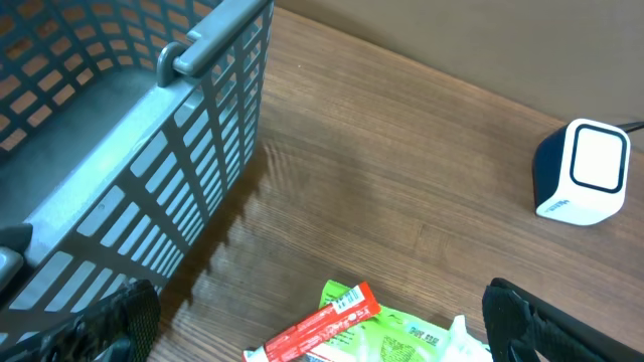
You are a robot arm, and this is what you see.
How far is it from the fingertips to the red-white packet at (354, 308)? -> 26.3 cm.
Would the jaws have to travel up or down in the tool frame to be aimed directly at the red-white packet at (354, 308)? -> Down.
